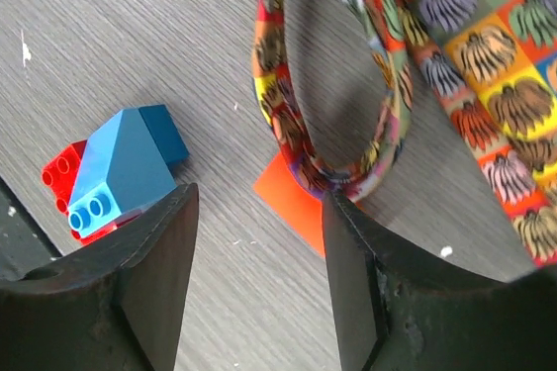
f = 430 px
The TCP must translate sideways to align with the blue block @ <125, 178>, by 59 millimetres left.
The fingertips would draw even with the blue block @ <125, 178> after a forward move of 27 millimetres.
